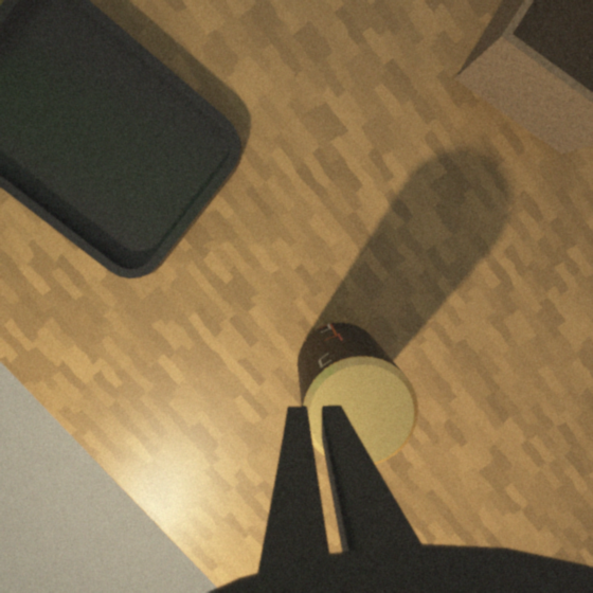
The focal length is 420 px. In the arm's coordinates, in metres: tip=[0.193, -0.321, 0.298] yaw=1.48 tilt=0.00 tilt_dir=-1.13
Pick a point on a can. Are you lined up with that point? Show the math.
Can: at (358, 388)
Where the gripper would land: (295, 306)
Gap right in the image ≈ 0.035 m
Gap up in the image ≈ -0.032 m
Image right, in the arm's axes = (cos(yaw), sin(yaw)) = (cos(1.48), sin(1.48)) = (0.091, 0.996)
Image up, in the arm's axes = (-sin(yaw), cos(yaw)) = (-0.996, 0.091)
Move = gap right × image right + gap up × image up = 0.035 × (0.091, 0.996) + (-0.032) × (-0.996, 0.091) = (0.035, 0.032) m
Goal = tip + move = (0.193, -0.321) + (0.035, 0.032) = (0.228, -0.289) m
Length of the move = √(0.035² + 0.032²) = 0.047 m
Lined up (within 0.02 m)? 0.047 ≥ 0.02, so no
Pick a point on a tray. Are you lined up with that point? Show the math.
Tray: at (105, 136)
Where the gripper would land: (295, 306)
Gap right in the image ≈ -0.150 m
Gap up in the image ≈ 0.140 m
Image right, in the arm's axes = (cos(yaw), sin(yaw)) = (cos(1.48), sin(1.48)) = (0.091, 0.996)
Image up, in the arm's axes = (-sin(yaw), cos(yaw)) = (-0.996, 0.091)
Move = gap right × image right + gap up × image up = -0.150 × (0.091, 0.996) + 0.140 × (-0.996, 0.091) = (-0.153, -0.137) m
Goal = tip + move = (0.193, -0.321) + (-0.153, -0.137) = (0.040, -0.458) m
Length of the move = √((-0.153)² + (-0.137)²) = 0.205 m
Lined up (within 0.02 m)? 0.205 ≥ 0.02, so no
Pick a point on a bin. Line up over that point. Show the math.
Bin: at (533, 76)
Where the gripper would land: (295, 306)
Gap right in the image ≈ 0.161 m
Gap up in the image ≈ 0.166 m
Image right, in the arm's axes = (cos(yaw), sin(yaw)) = (cos(1.48), sin(1.48)) = (0.091, 0.996)
Image up, in the arm's axes = (-sin(yaw), cos(yaw)) = (-0.996, 0.091)
Move = gap right × image right + gap up × image up = 0.161 × (0.091, 0.996) + 0.166 × (-0.996, 0.091) = (-0.151, 0.175) m
Goal = tip + move = (0.193, -0.321) + (-0.151, 0.175) = (0.042, -0.146) m
Length of the move = √((-0.151)² + 0.175²) = 0.231 m
Lined up before moving (within 0.02 m)? 0.231 ≥ 0.02, so no
